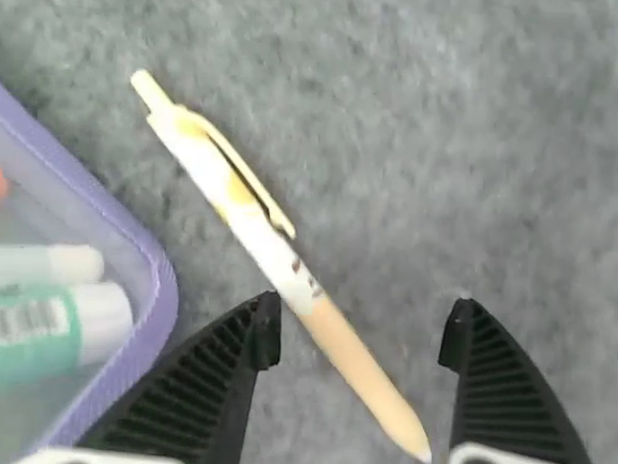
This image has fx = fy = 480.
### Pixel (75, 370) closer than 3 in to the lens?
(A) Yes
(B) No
B

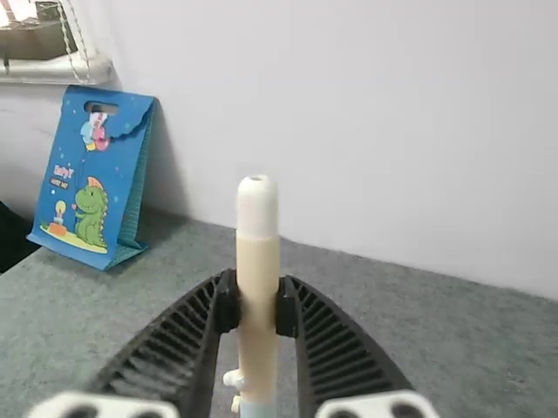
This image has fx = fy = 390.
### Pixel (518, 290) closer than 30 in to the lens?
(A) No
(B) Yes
B

